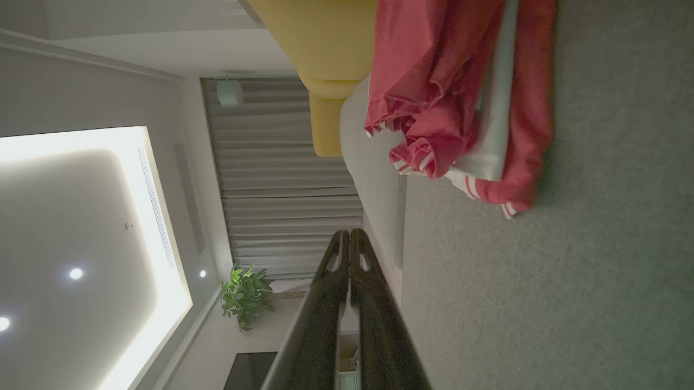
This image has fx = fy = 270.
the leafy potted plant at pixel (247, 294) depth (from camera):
3422 millimeters
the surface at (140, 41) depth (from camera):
1663 millimeters
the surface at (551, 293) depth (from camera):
134 millimeters
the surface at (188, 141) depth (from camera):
3468 millimeters
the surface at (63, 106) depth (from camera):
1770 millimeters
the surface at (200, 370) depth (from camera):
2777 millimeters
